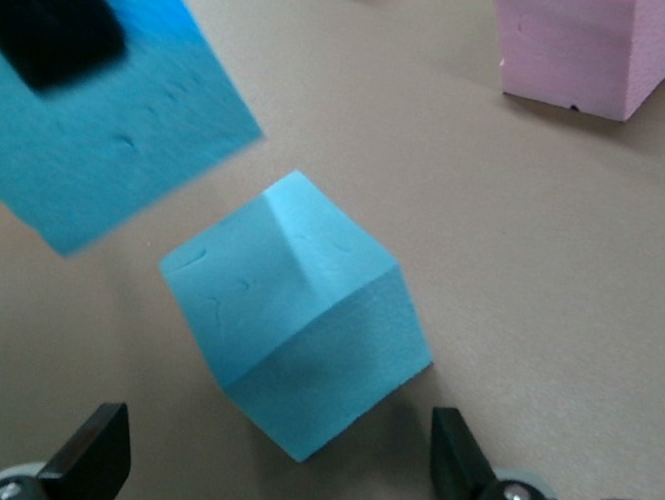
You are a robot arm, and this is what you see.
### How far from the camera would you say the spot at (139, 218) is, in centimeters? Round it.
30 cm.

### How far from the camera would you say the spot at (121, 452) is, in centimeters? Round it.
15 cm.

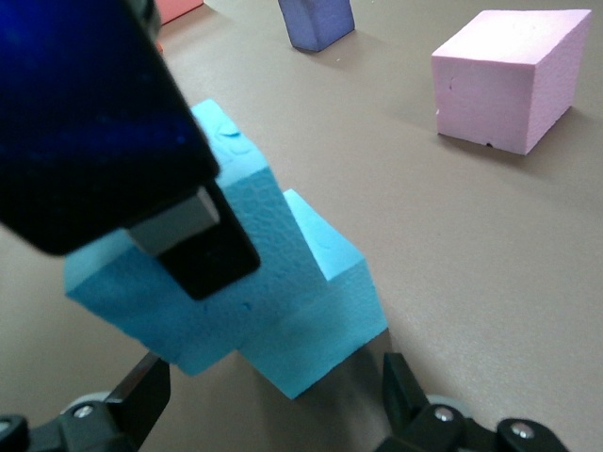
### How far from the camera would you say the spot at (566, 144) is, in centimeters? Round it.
23 cm.

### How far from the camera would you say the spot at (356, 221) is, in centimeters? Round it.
24 cm.

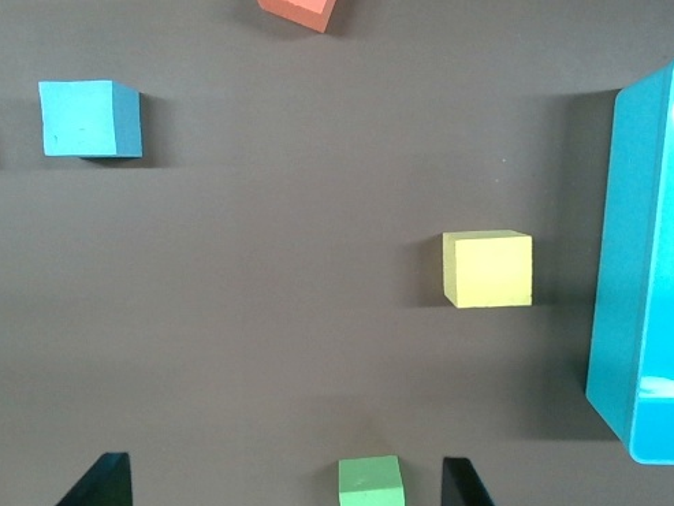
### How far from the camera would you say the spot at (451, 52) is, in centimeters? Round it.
48 cm.

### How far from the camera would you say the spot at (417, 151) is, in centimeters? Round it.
49 cm.

